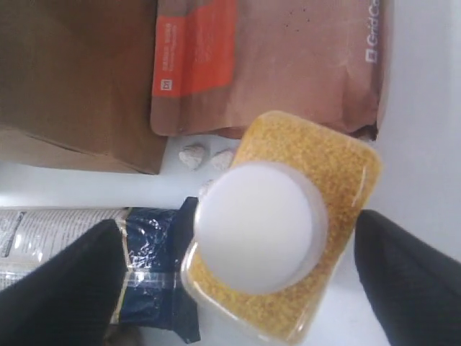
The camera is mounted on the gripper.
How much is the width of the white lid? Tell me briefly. The real-world width of the white lid is close to 41 millimetres.
